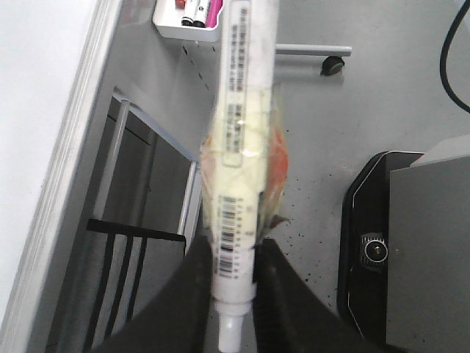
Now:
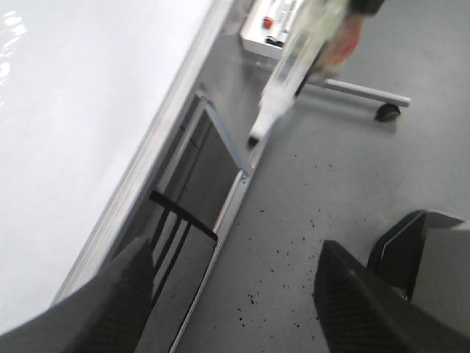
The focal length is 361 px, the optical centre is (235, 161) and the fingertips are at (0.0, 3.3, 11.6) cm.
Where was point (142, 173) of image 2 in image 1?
[55, 215]
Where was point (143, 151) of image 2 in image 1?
[50, 188]
